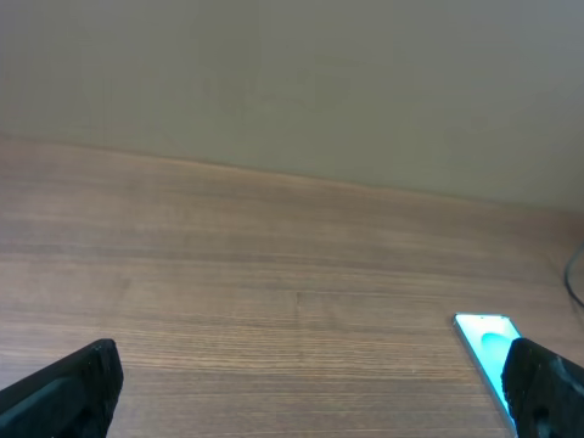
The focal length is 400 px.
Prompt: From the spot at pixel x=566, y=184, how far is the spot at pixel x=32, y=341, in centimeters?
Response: 84.3 centimeters

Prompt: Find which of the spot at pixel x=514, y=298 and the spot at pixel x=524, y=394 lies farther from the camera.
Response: the spot at pixel x=514, y=298

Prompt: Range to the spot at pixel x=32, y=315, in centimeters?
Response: 33.9 centimeters

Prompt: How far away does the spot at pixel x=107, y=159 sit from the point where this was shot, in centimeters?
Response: 59.3 centimeters

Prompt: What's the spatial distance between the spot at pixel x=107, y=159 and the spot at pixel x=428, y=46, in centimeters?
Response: 49.8 centimeters

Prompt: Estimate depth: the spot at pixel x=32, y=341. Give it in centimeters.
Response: 31.9 centimeters

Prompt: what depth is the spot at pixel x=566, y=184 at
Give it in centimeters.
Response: 71.5 centimeters

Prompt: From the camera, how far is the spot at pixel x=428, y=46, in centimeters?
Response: 56.4 centimeters

